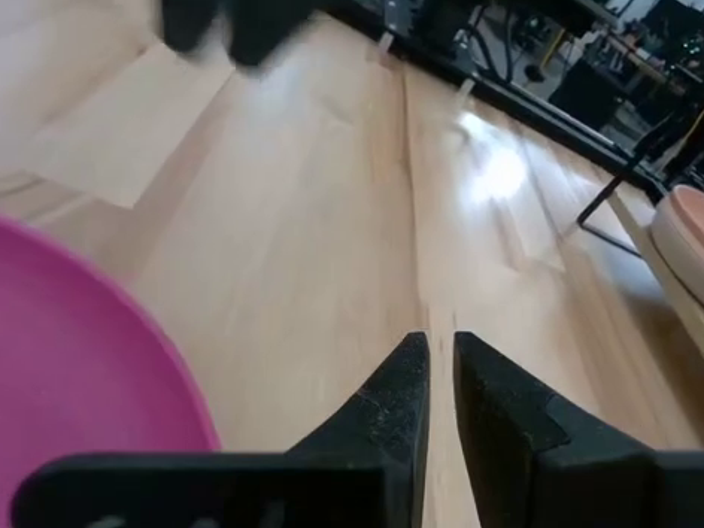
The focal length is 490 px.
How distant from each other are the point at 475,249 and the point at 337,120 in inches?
5.47

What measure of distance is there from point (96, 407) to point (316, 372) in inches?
3.03

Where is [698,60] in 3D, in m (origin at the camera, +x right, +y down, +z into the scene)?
(2.690, -1.581, 3.475)

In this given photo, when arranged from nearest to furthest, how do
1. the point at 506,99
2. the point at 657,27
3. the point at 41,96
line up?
the point at 41,96
the point at 506,99
the point at 657,27

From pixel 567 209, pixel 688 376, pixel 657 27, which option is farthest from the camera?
pixel 657 27

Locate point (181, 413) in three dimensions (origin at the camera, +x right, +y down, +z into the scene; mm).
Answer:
(-45, 40, 134)

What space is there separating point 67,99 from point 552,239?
0.335 m

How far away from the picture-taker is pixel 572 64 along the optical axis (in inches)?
137.63

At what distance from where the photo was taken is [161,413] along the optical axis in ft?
0.444

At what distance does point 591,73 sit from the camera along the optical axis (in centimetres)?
344.0

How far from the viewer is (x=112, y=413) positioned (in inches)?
5.39

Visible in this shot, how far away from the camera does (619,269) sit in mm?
405

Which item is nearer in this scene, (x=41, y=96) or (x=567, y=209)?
(x=41, y=96)

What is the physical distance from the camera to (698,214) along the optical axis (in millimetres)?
349

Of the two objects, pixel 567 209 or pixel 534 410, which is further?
pixel 567 209

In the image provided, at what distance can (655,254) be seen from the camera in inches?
13.42

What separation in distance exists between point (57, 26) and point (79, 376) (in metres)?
0.229

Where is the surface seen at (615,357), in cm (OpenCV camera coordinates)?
(17.2, 6.1, 29.8)

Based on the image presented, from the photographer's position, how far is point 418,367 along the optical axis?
84 mm

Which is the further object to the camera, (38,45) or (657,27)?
(657,27)

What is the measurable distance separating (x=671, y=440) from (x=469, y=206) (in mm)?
199

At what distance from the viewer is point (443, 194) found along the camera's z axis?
34.8 centimetres

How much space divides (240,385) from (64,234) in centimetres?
8.5
